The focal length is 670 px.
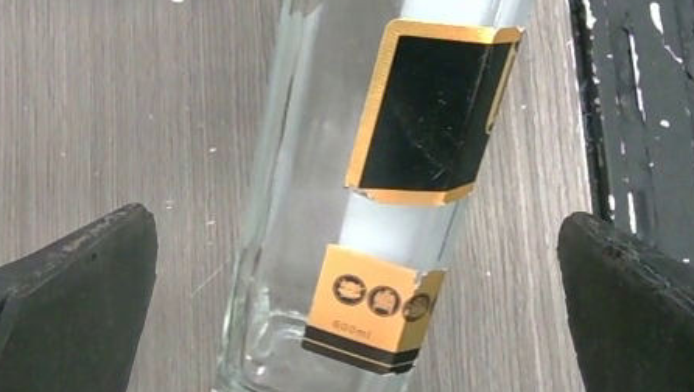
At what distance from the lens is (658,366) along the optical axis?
0.322ft

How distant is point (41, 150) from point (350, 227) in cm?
21.7

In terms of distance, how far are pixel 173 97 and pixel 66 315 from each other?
0.237 m

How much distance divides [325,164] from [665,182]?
6.93 inches

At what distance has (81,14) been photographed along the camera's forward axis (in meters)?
0.343

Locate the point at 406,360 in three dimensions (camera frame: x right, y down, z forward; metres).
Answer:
(0.018, 0.049, 0.209)

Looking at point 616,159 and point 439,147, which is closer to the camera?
point 439,147

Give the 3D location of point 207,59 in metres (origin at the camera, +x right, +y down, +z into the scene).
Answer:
(-0.069, -0.067, 0.330)

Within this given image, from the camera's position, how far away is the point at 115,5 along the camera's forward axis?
0.340 metres

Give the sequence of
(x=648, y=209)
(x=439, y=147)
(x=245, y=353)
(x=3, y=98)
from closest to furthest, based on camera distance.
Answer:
(x=439, y=147), (x=245, y=353), (x=648, y=209), (x=3, y=98)

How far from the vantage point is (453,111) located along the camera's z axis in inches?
6.88

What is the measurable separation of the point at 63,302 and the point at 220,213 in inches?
8.52

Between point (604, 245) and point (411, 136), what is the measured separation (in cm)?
7.0

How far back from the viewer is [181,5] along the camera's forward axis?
0.334m

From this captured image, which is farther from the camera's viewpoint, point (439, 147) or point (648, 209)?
point (648, 209)

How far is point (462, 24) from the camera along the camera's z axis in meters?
0.166

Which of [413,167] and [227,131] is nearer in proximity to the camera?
[413,167]

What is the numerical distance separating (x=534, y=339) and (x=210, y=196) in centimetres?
16.1

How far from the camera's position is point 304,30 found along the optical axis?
17.7 cm

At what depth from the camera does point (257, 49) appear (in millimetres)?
325

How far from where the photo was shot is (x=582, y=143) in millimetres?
296

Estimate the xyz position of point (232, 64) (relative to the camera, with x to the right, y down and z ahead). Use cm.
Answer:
(-5.6, -6.5, 32.7)

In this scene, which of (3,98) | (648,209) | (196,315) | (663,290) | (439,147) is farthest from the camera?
(3,98)
